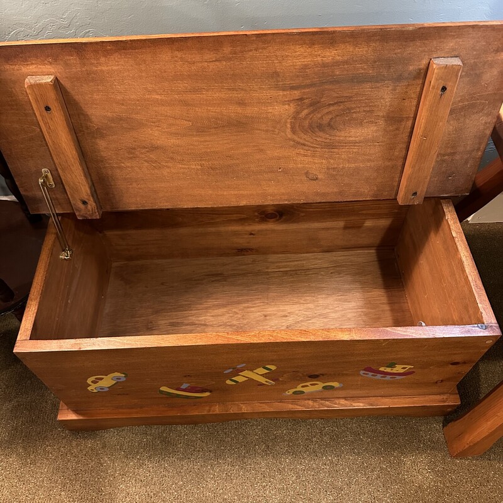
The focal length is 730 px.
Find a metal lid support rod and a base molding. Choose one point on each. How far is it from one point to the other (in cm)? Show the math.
Metal lid support rod: pixel (60, 231), depth ≈ 146.5 cm
Base molding: pixel (259, 410), depth ≈ 156.3 cm
Gap across the image ≈ 55.0 cm
Depth gap = 156.3 − 146.5 = 9.8 cm
Total distance = √(gap across the image² + depth gap²) = √(55.0² + 9.8²) = 55.9 cm
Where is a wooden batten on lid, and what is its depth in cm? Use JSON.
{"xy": [429, 127], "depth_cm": 132.0}
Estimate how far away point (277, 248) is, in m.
1.764
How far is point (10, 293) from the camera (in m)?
1.474
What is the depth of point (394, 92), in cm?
130.2
